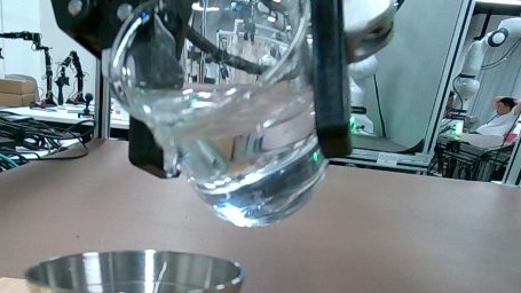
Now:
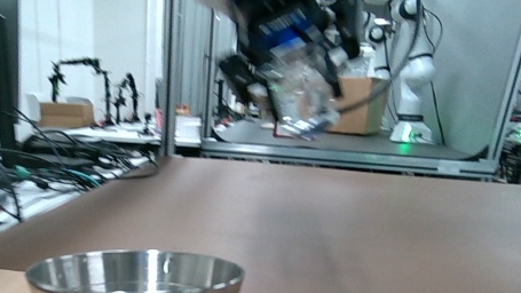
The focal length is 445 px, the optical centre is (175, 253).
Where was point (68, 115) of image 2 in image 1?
[4, 91]
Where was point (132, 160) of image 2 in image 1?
[62, 141]
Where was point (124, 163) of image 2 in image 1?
[52, 143]
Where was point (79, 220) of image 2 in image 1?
out of view
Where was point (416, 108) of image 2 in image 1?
[359, 100]
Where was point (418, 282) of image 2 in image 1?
[337, 278]
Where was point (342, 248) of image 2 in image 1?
[265, 241]
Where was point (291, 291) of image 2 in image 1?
hidden
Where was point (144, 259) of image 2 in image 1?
moved
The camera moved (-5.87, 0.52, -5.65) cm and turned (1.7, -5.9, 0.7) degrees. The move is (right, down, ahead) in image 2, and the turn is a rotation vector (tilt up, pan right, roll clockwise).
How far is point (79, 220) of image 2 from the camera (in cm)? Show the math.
Same point in image 1: out of view, so can't triangulate
Depth by eye ≈ 69.4 cm
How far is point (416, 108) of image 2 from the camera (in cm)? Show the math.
Same point in image 1: (359, 100)
Lens distortion: small
Without the rotation = (359, 100) rotated by (-1.7, 5.9, -0.7) degrees = (411, 105)
Disparity in x = 411 - 416 = -5 px, too small to triangulate
Depth by eye ≈ 239.3 cm
